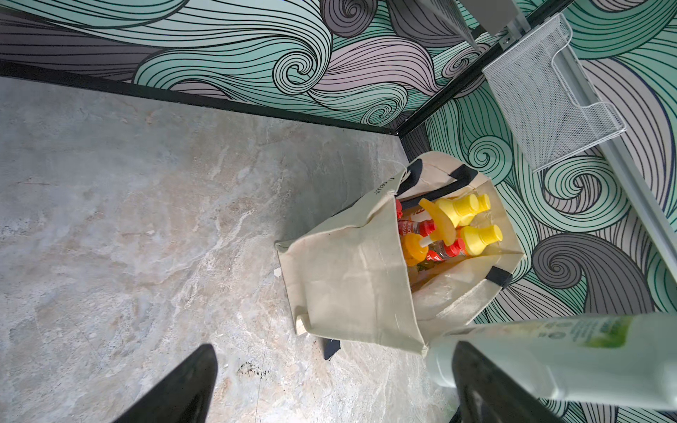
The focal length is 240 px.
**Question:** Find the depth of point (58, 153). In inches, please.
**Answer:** Its depth is about 11.8 in.

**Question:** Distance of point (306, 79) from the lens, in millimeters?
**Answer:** The depth is 527 mm.

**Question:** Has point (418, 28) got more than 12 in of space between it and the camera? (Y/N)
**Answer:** Y

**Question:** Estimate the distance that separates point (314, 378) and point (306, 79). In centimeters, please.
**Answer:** I get 55.1 cm.

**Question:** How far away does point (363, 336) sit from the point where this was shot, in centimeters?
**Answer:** Close to 27.7 cm.

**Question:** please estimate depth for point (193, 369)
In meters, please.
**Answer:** Estimated at 0.078 m.

